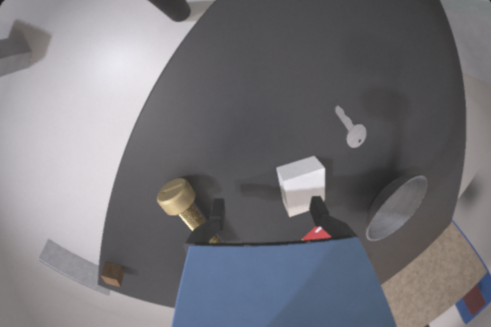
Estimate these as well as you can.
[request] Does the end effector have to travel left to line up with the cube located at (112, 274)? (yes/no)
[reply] yes
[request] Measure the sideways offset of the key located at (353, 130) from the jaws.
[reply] 8.1 cm right
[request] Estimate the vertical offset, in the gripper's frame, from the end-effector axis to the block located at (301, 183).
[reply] 1.2 cm up
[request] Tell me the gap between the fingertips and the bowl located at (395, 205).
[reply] about 24.2 cm
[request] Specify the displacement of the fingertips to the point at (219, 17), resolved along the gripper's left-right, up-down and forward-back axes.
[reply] 3.5 cm left, 13.8 cm up, 1.5 cm forward
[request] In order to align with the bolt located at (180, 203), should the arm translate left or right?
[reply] left
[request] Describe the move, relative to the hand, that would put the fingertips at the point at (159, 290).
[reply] 18.8 cm left, 24.6 cm down, 2.0 cm forward
